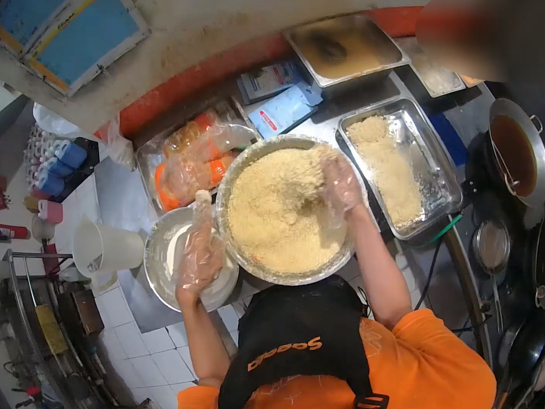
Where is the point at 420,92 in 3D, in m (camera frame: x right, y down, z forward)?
(0.733, -0.567, 0.923)

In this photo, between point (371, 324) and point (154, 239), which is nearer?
point (371, 324)

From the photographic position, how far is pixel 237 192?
0.573 meters

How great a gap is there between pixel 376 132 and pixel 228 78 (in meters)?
0.511

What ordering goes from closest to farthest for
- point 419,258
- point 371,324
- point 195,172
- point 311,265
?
point 371,324, point 311,265, point 195,172, point 419,258

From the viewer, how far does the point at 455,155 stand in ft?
2.736

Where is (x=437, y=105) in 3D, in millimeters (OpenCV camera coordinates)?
(804, -495, 892)

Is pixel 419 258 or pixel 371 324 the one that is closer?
pixel 371 324

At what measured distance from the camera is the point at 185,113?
0.783 meters

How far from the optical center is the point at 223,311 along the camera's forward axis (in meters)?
1.485

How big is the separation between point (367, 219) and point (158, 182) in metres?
0.557

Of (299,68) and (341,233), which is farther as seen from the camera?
(299,68)

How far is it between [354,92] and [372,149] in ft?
0.670

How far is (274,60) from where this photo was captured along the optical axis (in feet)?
2.272

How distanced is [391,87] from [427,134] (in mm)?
209

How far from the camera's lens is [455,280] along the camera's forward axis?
1269 mm

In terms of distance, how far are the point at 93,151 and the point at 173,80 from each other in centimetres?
180.9

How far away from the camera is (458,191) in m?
0.560

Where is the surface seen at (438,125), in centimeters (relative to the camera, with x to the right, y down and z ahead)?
(79.0, -38.3, 89.4)

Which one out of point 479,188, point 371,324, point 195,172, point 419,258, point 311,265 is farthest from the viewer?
point 419,258

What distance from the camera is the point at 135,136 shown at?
2.475 feet

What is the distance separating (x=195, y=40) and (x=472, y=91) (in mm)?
1285

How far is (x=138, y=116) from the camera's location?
67.6 cm
